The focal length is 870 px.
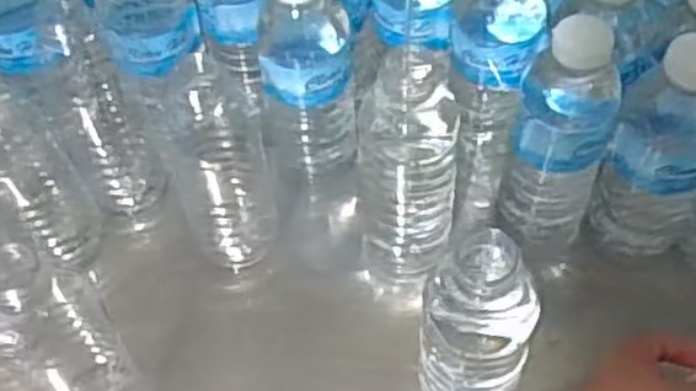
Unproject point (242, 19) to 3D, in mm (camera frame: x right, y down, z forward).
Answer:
(-70, -118, 575)

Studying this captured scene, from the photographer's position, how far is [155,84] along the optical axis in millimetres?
572

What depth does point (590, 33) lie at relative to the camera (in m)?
0.458

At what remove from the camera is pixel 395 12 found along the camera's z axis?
56.0 centimetres

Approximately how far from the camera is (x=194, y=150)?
56.3cm

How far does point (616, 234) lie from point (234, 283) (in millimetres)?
264

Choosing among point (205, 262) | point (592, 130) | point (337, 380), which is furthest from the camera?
point (337, 380)

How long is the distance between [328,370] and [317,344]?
0.021 meters

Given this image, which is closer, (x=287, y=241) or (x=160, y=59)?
(x=160, y=59)

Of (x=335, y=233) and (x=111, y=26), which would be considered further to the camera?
(x=335, y=233)

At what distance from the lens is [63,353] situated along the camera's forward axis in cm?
52.3

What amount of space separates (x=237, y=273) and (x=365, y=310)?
10.7 cm

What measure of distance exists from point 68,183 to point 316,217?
0.177m

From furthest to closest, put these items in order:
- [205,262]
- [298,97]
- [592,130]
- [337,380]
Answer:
[337,380] → [205,262] → [298,97] → [592,130]

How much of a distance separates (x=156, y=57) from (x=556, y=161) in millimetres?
263

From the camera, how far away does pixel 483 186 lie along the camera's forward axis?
0.632 metres

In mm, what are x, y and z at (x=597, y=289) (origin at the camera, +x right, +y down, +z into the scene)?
(175, 66, 609)

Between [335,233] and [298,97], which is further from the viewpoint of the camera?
[335,233]

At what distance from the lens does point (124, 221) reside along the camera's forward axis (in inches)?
24.40

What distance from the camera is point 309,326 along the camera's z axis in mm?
644

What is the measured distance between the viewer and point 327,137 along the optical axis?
1.939 ft

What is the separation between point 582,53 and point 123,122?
31.1 cm

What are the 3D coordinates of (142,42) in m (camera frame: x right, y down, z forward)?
(-0.132, -0.098, 0.555)
